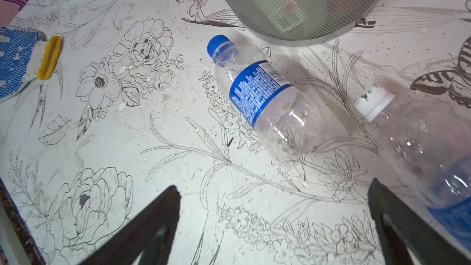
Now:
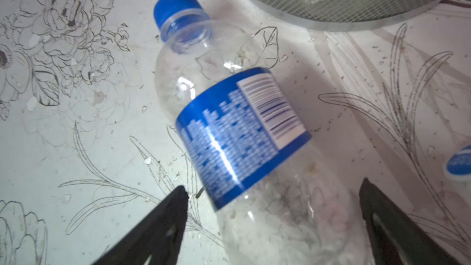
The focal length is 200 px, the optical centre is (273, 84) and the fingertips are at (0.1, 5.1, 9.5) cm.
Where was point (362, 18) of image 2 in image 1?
[311, 37]
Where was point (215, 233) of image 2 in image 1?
[239, 164]
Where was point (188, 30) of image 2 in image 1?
[226, 52]
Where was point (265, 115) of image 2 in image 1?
[272, 75]
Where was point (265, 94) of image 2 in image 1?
[271, 69]
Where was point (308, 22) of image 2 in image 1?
[286, 42]
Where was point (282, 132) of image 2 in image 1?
[281, 81]
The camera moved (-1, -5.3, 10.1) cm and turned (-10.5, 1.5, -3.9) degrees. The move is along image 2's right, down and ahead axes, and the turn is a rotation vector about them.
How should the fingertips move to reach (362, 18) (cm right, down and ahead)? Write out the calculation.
Match in image 1: (311, 37)
Lens distortion: small
Without the rotation = (311, 37) rotated by (10.5, -1.5, 3.9) degrees = (312, -1)
Disparity in x = 312 - 362 = -50 px
Pixels from centre = 312 - 273 = 39 px
Depth = (focal length * move right - pixels from centre * move ahead) / disparity = (200 * (-1) - 39 * 10.1) / (-50) = (-200 - 393.9) / (-50) = -593.9 / (-50) = 11.9 cm
Right of the camera ~ 5.3 cm
Down from the camera ~ -3.7 cm
Offset = (right, down, depth) - fingertips = (5.3, -3.7, 11.9) - (0.1, 5.1, 9.5) = (5.2, -8.8, 2.4) cm
Is that point where the fingertips would close? no
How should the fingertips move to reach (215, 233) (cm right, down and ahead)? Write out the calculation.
Match in image 1: (239, 164)
Lens distortion: small
Without the rotation = (239, 164) rotated by (10.5, -1.5, 3.9) degrees = (232, 122)
Disparity in y = 122 - 233 = -111 px
Pixels from centre = 122 - 84 = 38 px
Depth = (focal length * move down - pixels from centre * move ahead) / disparity = (200 * (-5.3) - 38 * 10.1) / (-111) = (-1060 - 383.8) / (-111) = -1443.8 / (-111) = 13.0 cm
Right of the camera ~ -3.8 cm
Down from the camera ~ 9.0 cm
Offset = (right, down, depth) - fingertips = (-3.8, 9.0, 13.0) - (0.1, 5.1, 9.5) = (-3.9, 3.9, 3.5) cm
Is that point where the fingertips would close? no
